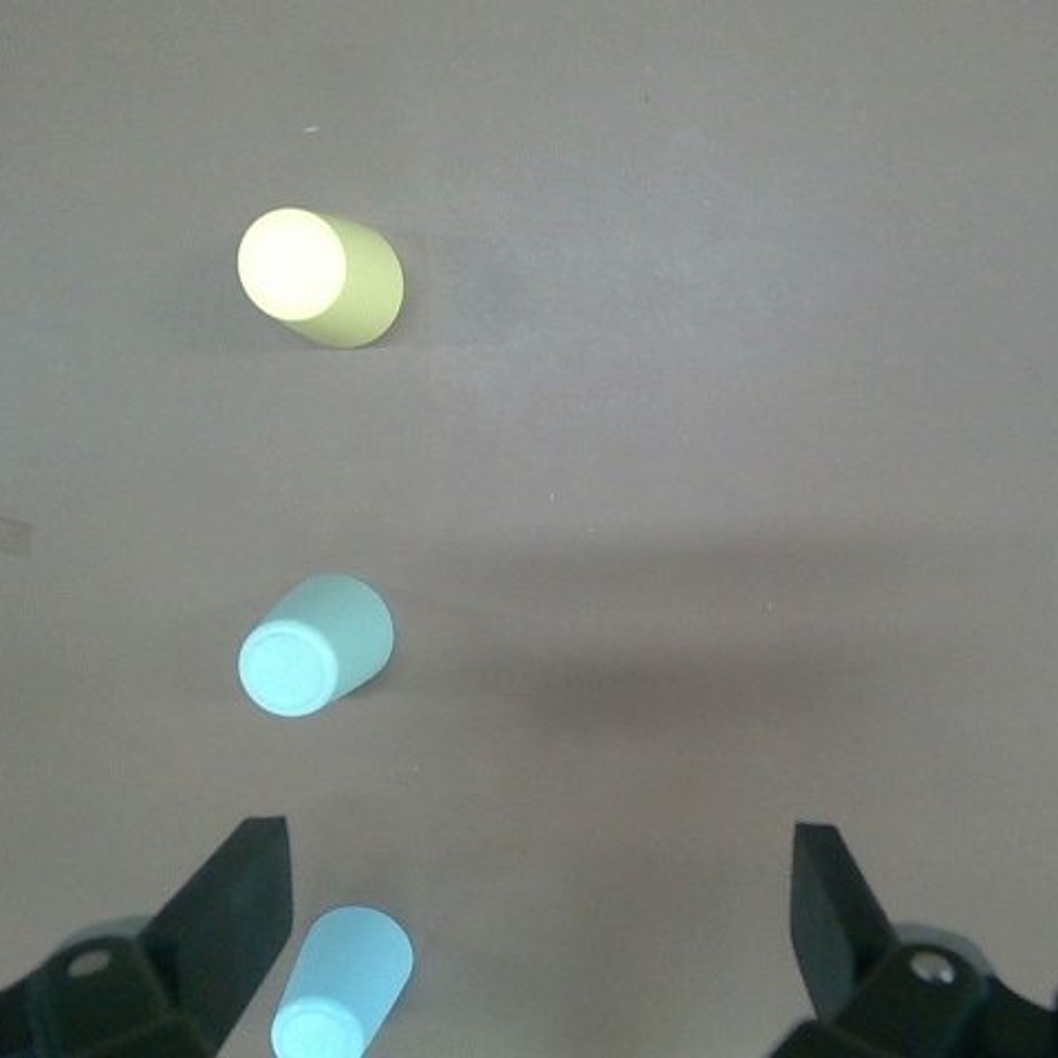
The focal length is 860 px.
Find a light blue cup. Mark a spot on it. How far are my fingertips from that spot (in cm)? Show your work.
Where the fingertips would meet: pixel (551, 843), depth ≈ 16.4 cm
Light blue cup: pixel (325, 640), depth ≈ 47.1 cm
Forward = object depth − fingertip depth = 47.1 − 16.4 = 30.7 cm
Right of the fingertips ≈ -14.5 cm
Down from the fingertips ≈ 0.0 cm
Distance = √(forward² + right² + down²) = √(30.7² + (-14.5)² + 0.0²) = 34.0 cm
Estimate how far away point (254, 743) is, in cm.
56.9
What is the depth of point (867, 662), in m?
0.549
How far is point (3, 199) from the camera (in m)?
0.516
